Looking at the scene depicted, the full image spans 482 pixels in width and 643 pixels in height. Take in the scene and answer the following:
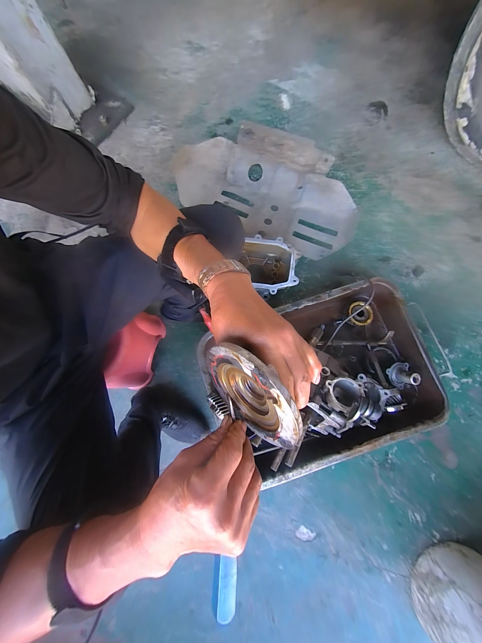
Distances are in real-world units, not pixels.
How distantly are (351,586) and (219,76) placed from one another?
187.0 cm

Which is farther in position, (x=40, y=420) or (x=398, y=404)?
(x=398, y=404)

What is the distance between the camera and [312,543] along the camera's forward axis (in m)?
0.598

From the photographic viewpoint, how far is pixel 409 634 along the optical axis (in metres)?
0.534

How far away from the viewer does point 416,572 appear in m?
0.570

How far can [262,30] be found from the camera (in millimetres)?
949

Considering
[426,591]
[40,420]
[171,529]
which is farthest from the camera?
[426,591]

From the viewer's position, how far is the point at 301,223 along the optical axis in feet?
2.552

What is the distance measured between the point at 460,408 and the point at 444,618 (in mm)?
489

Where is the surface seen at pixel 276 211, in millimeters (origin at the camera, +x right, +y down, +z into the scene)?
(131, -408, 788)

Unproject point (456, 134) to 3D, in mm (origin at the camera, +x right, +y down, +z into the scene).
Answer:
(777, -673, 763)

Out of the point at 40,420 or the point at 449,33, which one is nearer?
the point at 40,420

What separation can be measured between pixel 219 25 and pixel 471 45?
990 mm

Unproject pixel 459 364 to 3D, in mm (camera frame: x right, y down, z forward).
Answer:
(707, 138, 686)

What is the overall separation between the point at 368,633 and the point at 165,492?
83.6 centimetres

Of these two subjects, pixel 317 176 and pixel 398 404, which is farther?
pixel 317 176

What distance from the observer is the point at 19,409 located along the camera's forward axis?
12.43 inches

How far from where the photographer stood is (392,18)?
93.1 centimetres

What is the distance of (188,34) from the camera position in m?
0.963

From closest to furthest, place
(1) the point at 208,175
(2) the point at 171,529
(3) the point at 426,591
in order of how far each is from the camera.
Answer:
1. (2) the point at 171,529
2. (3) the point at 426,591
3. (1) the point at 208,175

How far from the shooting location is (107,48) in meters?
0.868

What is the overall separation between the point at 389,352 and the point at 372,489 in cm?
40.6

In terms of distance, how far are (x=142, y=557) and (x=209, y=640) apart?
67.9 centimetres
